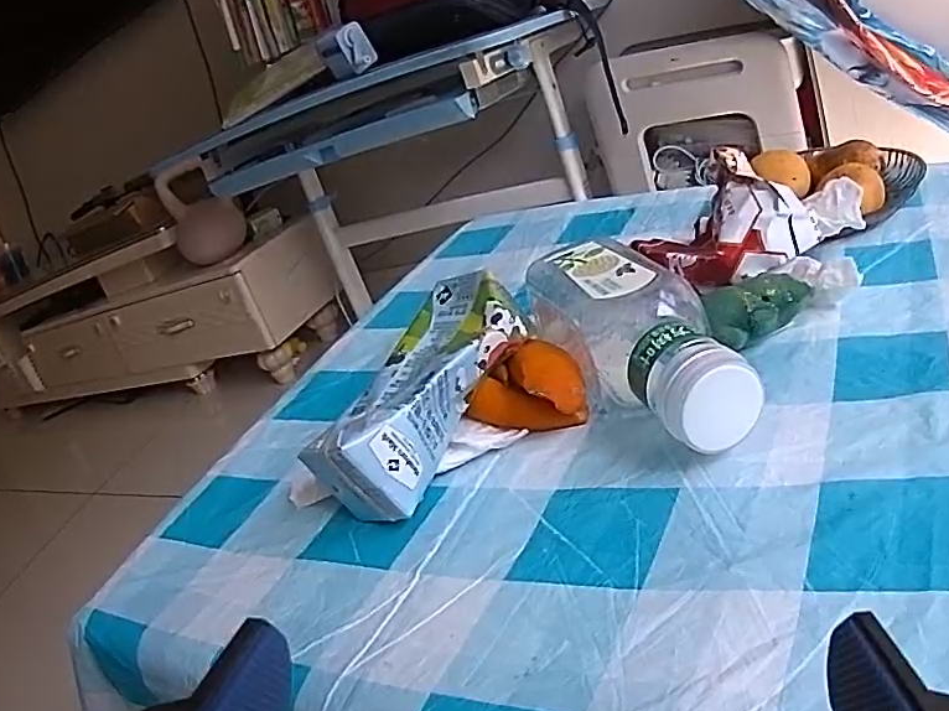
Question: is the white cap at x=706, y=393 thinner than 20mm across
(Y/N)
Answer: N

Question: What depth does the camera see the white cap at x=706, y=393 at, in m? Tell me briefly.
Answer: The estimated depth of the white cap at x=706, y=393 from the camera is 0.279m.

